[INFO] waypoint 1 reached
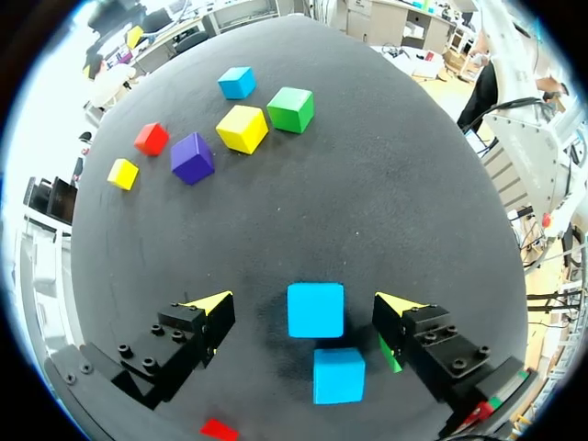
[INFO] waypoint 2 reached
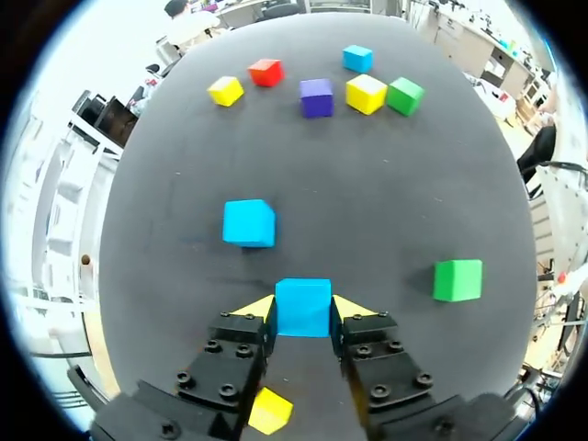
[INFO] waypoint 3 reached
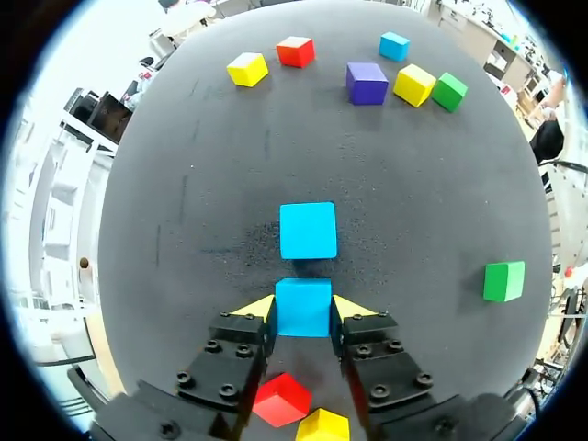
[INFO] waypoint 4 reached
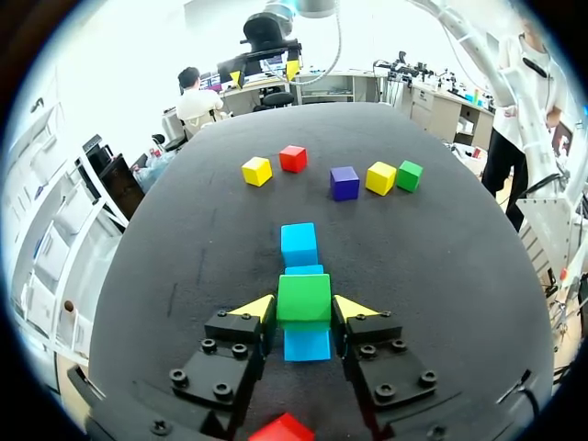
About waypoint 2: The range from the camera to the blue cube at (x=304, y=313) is 96 millimetres.
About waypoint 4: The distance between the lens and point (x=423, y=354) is 113 millimetres.
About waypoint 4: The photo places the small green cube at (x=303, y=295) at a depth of 104 millimetres.
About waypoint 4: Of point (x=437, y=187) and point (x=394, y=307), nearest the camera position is point (x=394, y=307).
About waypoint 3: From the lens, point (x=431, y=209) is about 125 millimetres away.
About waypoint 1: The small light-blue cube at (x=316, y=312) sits 98 millimetres from the camera.
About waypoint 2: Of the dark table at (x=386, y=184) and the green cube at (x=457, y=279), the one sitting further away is the dark table.
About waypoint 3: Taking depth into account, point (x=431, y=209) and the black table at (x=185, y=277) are 209 millimetres apart.
